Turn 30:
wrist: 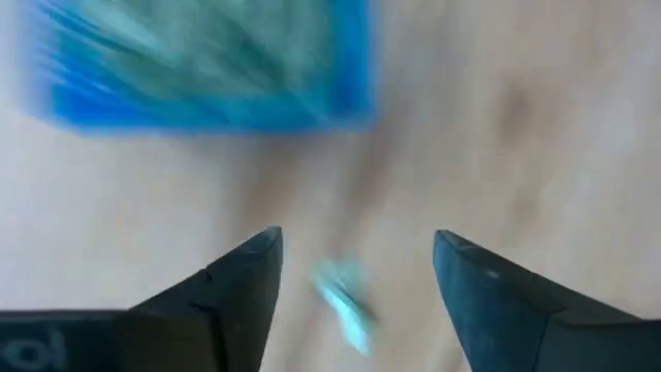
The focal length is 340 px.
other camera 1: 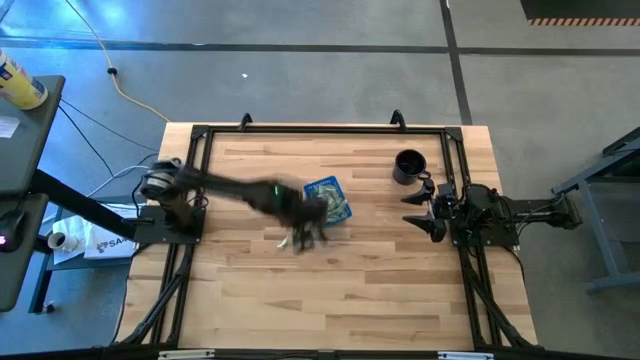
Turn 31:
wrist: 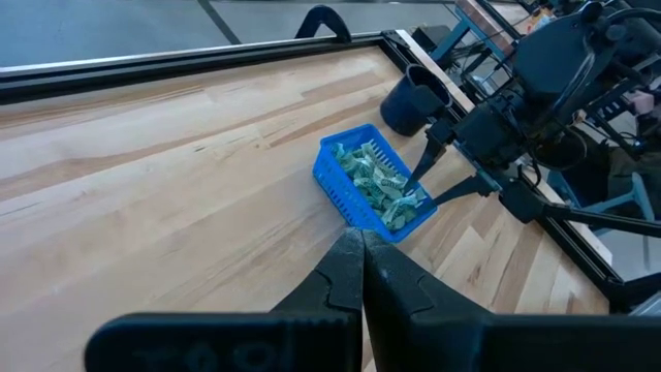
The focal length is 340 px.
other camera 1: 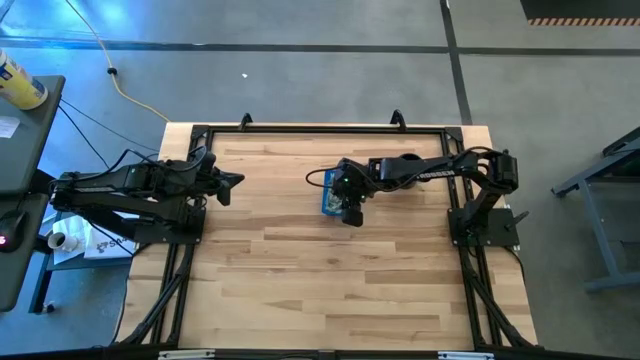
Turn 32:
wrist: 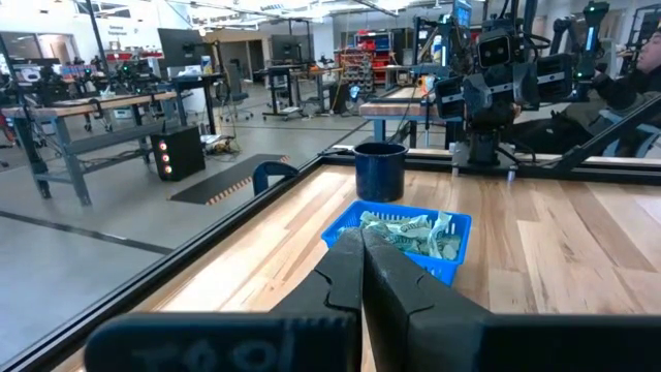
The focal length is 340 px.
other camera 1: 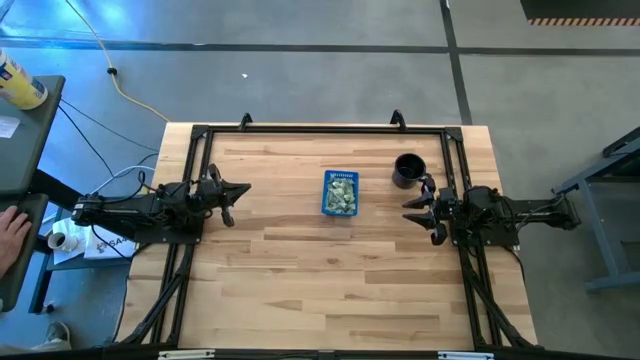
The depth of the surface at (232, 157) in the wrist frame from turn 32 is 3886 millimeters.
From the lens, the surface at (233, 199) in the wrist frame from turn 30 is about 220 millimeters away.
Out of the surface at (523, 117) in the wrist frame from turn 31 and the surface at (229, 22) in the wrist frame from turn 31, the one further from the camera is the surface at (229, 22) in the wrist frame from turn 31.
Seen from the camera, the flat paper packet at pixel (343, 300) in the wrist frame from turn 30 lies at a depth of 226 millimeters.
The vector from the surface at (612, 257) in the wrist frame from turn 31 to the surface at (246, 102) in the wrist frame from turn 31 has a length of 1030 millimeters.
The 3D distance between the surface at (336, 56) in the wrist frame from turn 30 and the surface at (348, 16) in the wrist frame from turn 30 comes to 24 millimeters.
